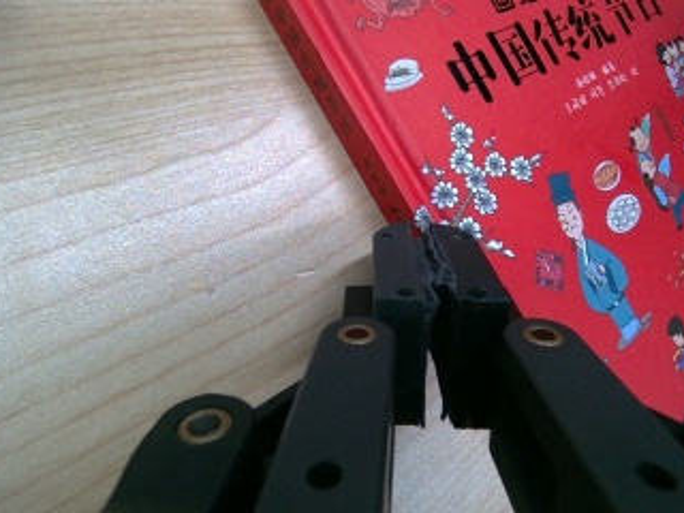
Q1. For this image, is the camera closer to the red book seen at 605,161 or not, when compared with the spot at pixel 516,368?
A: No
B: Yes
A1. A

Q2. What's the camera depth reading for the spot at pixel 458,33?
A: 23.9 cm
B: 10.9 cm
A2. B

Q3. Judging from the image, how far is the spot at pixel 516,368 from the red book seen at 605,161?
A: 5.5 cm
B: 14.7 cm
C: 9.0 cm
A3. C

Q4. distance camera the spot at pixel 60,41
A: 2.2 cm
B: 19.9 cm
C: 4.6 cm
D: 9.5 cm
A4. D

